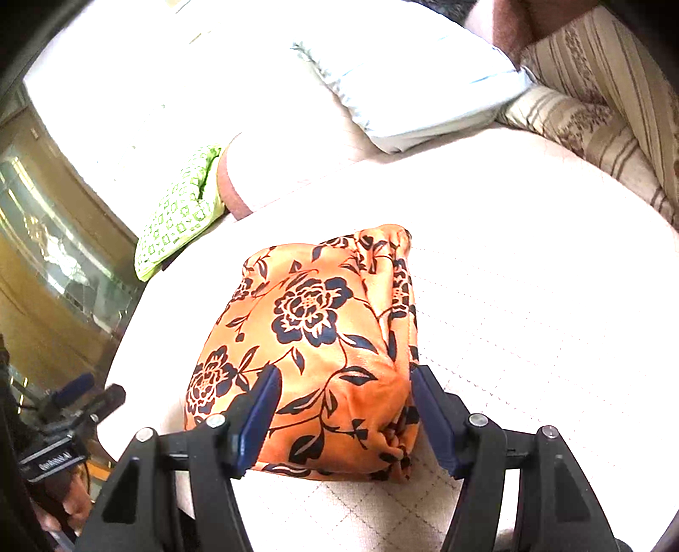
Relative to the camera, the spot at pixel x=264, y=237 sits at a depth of 0.476 m.
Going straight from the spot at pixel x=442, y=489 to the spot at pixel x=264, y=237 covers 0.474 m.
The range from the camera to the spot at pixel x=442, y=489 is 0.122 m.
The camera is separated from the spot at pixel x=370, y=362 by 0.156 m.
